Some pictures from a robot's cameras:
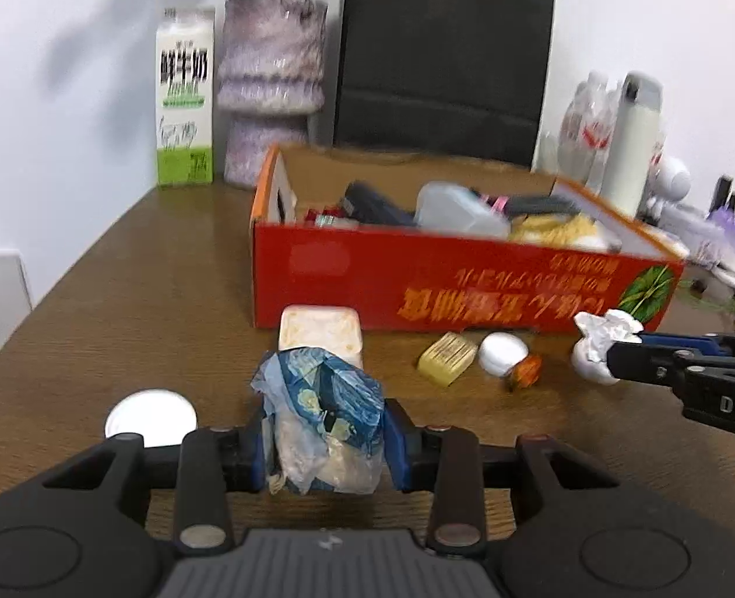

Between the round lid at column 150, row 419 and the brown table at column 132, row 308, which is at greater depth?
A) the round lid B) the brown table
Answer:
B)
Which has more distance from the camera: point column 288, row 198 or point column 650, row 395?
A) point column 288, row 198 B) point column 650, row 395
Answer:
A)
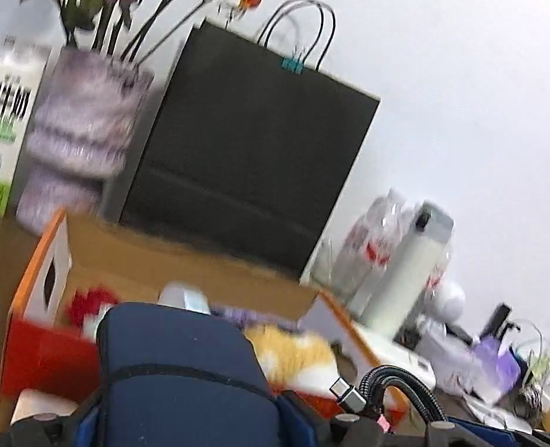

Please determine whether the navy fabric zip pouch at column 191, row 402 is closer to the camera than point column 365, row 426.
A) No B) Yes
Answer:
A)
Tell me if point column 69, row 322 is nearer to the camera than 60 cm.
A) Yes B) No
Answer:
A)
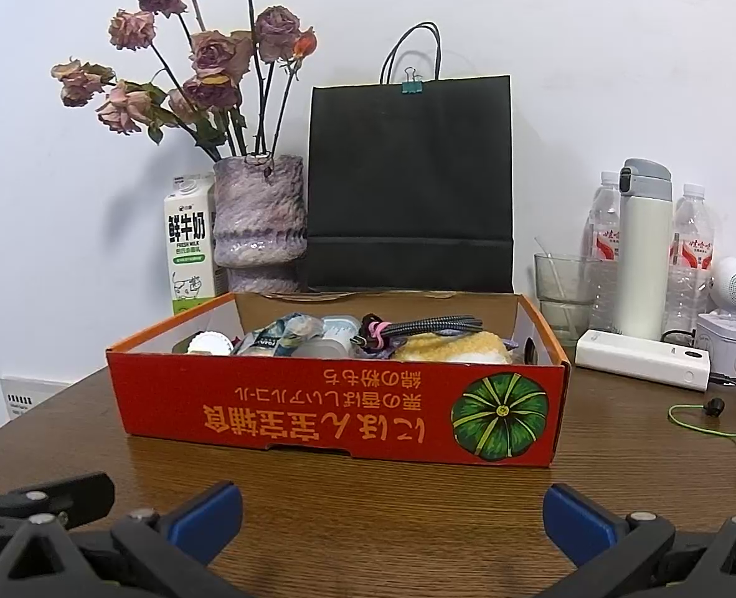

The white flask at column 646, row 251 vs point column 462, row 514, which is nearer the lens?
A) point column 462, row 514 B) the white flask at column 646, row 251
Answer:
A)
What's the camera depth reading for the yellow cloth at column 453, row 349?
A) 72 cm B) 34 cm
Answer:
B)
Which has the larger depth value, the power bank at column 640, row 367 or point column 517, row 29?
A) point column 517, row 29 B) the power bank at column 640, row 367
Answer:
A)
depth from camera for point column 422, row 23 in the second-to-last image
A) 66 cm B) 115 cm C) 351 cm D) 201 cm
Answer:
A)
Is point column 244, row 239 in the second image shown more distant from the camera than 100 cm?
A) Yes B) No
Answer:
B)
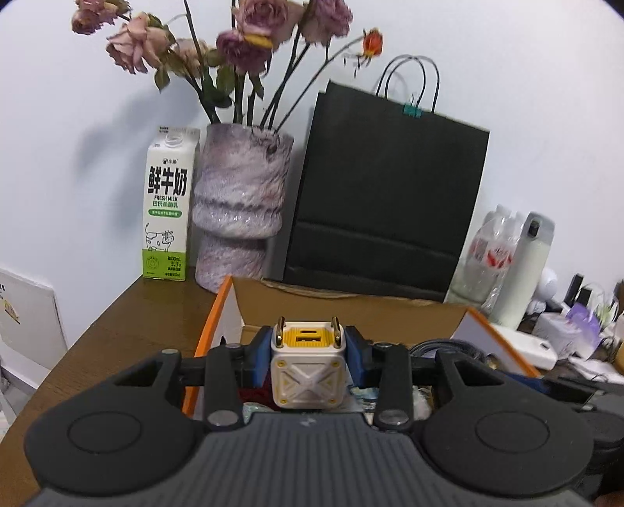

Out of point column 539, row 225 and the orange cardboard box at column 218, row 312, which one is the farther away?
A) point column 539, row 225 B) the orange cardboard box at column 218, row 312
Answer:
A)
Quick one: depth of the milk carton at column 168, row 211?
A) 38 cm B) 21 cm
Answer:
A)
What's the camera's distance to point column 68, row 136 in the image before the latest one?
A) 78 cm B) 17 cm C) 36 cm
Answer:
A)
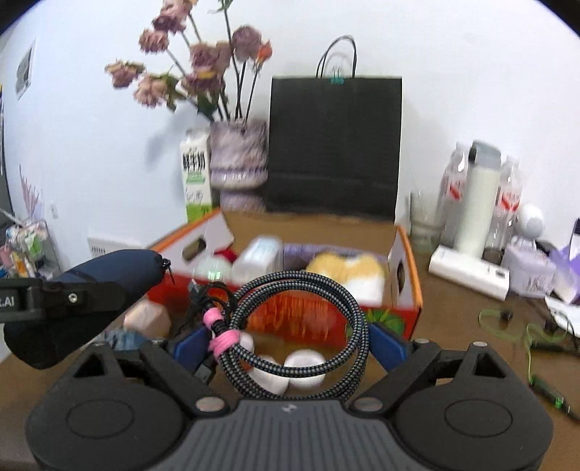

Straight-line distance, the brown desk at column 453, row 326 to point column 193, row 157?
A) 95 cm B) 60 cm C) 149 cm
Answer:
B)
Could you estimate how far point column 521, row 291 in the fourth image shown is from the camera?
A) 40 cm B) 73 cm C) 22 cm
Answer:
A)
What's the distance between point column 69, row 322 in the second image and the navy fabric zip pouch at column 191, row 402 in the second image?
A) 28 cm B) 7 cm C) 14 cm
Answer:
A)
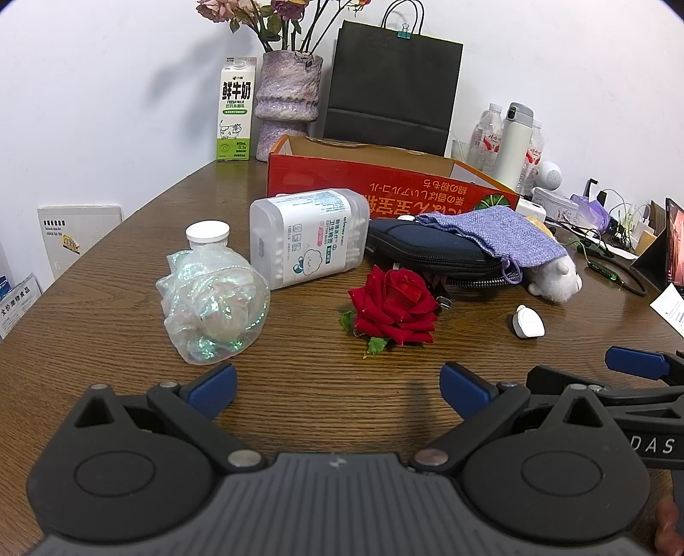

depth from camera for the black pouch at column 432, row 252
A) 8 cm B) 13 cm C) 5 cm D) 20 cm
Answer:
D)
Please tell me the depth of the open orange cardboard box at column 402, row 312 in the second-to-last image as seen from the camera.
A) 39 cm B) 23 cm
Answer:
B)
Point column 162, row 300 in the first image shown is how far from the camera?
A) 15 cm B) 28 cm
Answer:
B)
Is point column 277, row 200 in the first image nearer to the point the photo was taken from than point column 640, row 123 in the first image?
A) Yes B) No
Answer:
A)
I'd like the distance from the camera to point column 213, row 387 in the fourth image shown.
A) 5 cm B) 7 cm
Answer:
B)
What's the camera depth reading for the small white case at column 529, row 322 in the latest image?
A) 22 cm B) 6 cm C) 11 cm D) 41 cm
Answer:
A)
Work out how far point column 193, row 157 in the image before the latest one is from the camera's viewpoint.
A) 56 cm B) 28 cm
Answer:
A)
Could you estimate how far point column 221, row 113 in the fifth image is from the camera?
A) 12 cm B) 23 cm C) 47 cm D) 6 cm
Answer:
C)
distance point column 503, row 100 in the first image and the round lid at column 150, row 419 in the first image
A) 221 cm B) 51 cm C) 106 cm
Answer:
B)
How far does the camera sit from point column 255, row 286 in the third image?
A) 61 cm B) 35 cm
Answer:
A)
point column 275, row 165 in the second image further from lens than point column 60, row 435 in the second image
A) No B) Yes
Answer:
B)
